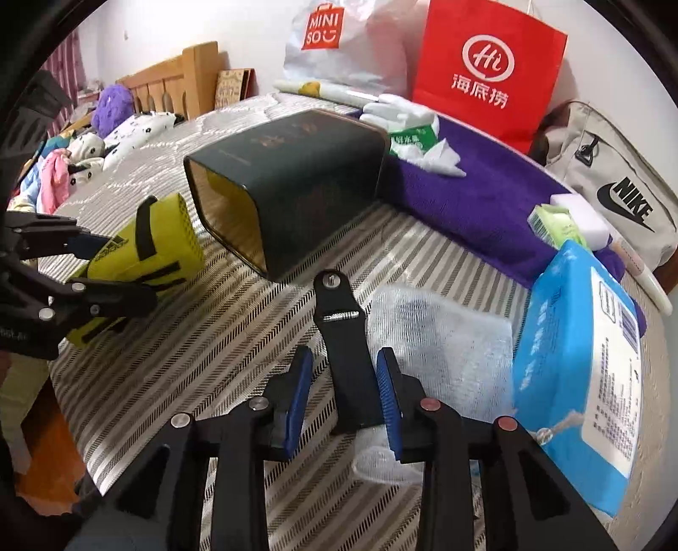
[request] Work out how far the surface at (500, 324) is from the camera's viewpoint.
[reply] Approx. 0.145 metres
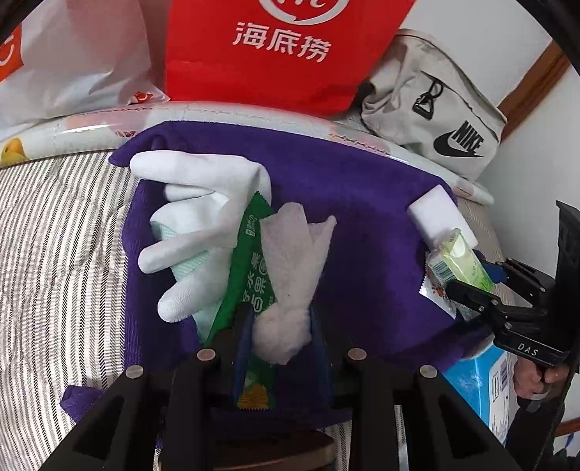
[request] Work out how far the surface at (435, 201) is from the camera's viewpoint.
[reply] Approx. 0.227 metres
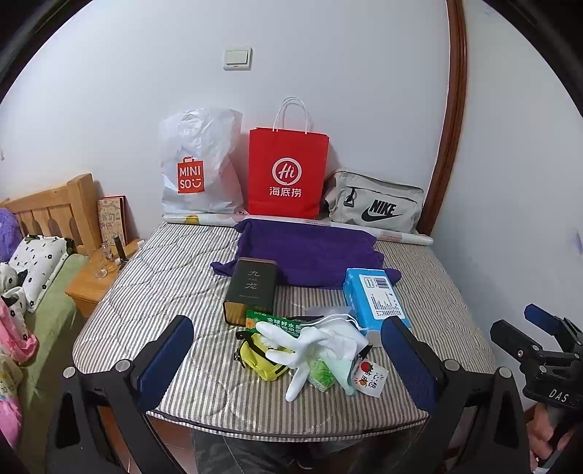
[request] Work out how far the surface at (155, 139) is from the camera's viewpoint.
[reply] Approx. 0.629 metres
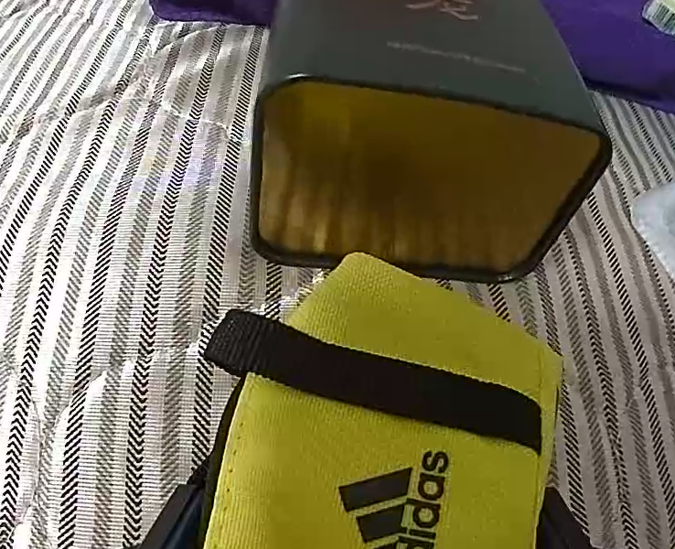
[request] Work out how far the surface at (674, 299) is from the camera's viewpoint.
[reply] Approx. 0.169 metres
